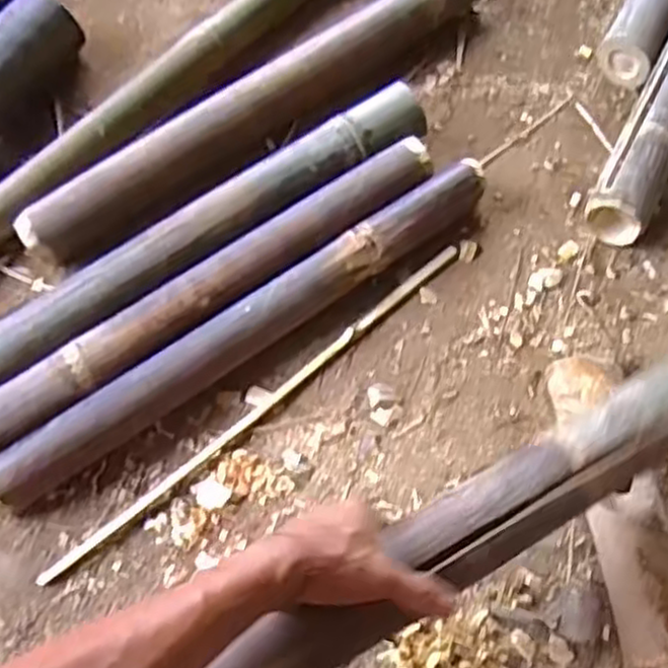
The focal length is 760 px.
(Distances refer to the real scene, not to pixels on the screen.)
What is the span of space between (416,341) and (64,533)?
0.37 metres

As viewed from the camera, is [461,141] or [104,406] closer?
[104,406]

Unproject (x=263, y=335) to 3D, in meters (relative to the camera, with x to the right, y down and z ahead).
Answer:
(-0.063, 0.005, 0.757)

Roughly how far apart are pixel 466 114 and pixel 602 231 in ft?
0.71

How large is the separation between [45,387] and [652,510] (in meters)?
0.55

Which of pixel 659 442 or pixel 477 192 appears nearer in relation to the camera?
pixel 659 442

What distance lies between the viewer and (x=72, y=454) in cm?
71.7

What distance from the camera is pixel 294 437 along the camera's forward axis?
735mm

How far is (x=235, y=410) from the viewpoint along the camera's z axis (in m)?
0.77

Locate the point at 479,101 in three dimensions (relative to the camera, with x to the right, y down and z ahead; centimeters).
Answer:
(17.4, -26.2, 90.3)

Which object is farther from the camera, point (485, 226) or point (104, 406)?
point (485, 226)

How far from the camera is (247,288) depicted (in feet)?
2.53

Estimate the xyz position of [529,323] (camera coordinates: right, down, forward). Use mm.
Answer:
(200, -8, 755)

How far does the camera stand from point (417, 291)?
0.79 metres

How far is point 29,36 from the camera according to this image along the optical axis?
93.0cm

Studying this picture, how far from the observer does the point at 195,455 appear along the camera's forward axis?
73.9 centimetres

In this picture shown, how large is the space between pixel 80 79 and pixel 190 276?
34.1 cm

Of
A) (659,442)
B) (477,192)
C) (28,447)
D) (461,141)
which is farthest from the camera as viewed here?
(461,141)

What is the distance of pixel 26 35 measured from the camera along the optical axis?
0.93 meters

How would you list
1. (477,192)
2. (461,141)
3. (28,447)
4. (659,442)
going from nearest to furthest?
(659,442) < (28,447) < (477,192) < (461,141)

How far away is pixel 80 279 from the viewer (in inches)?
30.41

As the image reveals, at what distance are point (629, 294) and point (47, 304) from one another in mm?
567

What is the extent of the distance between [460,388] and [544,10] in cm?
52.8
